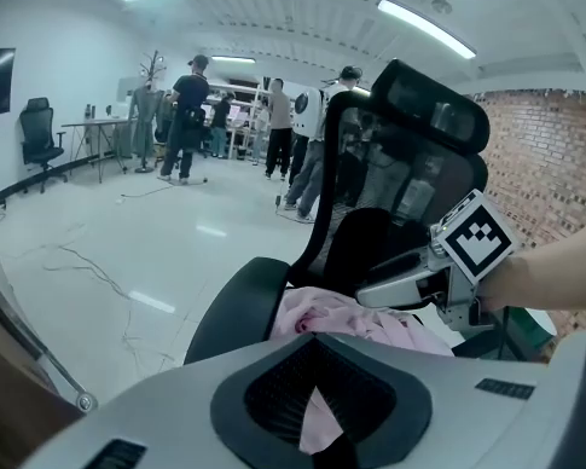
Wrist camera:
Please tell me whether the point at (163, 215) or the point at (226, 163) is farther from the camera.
point at (226, 163)

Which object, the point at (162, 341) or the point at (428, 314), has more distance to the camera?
point at (428, 314)

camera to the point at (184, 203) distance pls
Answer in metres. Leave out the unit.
1.79

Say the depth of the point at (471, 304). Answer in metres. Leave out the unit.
0.14

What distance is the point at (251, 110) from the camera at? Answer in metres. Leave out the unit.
4.27

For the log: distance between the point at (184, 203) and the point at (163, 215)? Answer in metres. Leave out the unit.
0.33

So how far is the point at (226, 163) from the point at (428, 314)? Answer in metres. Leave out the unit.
4.16

